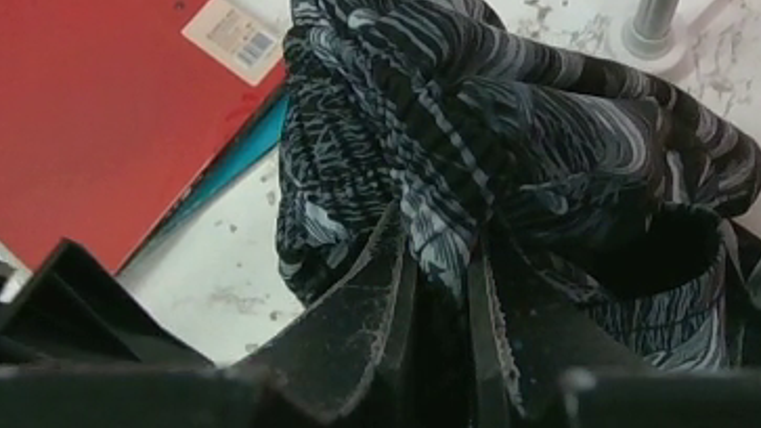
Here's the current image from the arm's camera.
[request] In a smallest-to-largest lineup, would putting the paper tag at [225, 32] before the red folder be a mistake?
[reply] No
[request] Stitching this image onto the left end of a panorama, would the paper tag at [225, 32] sit nearer the stitch line than the far edge?
[reply] No
[request] Comparing the red folder with the paper tag at [225, 32], is it an error to call the red folder the larger one?
[reply] No
[request] Using pixel coordinates with the origin at the top-left corner, does the red folder have a smaller x value than the paper tag at [225, 32]?
[reply] Yes
[request] Compared with the spot now at the image centre, does the red folder slip out of the picture earlier or later when the camera turns right?
[reply] Earlier
